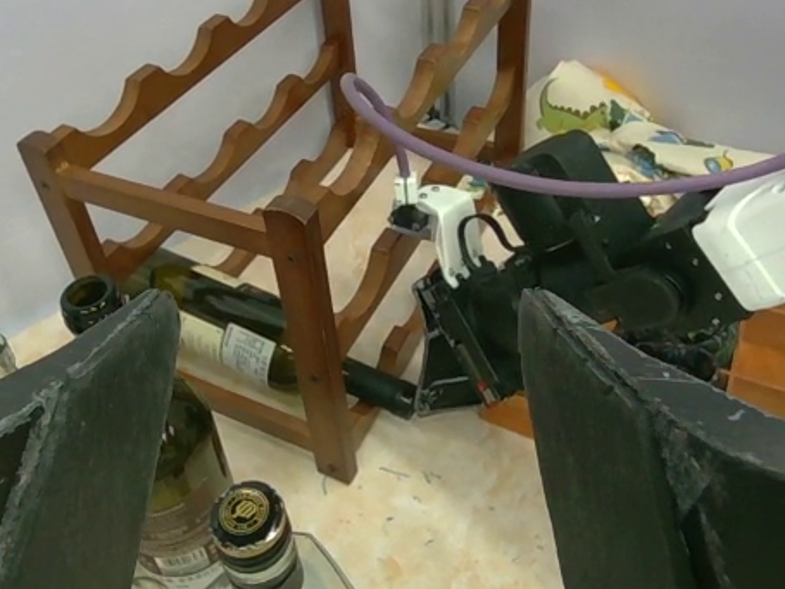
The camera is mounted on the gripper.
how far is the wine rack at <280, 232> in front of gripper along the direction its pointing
approx. 7.3 inches
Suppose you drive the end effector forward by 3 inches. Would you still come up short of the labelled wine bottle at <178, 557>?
no
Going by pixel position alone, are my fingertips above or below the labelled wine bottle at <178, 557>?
above
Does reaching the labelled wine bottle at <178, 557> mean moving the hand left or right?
left
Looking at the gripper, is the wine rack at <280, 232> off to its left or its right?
left
